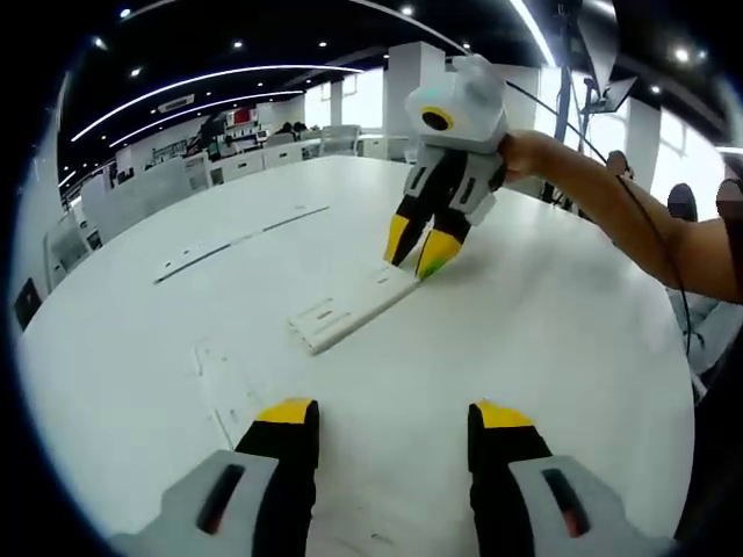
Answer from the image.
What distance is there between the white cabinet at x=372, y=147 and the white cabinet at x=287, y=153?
106.2 cm
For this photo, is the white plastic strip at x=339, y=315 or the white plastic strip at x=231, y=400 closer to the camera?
the white plastic strip at x=231, y=400
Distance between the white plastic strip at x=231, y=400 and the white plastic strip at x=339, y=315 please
10.1 cm
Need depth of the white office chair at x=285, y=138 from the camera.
310.3 cm
